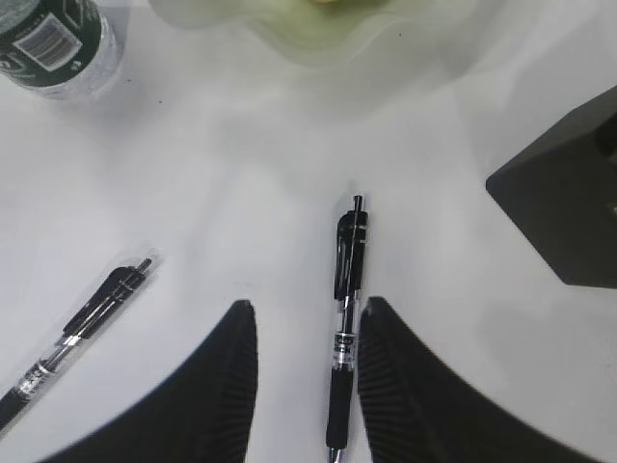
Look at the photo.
1. If a text caption were centered exactly between the black pen at x=352, y=224 and the bottle at x=59, y=47, on which side of the caption would the bottle at x=59, y=47 be: left or right?
left
2. If someone who confuses left with right were asked to point at the object on the left here, which would they point at, the black pen at x=352, y=224 or the bottle at x=59, y=47?
the black pen
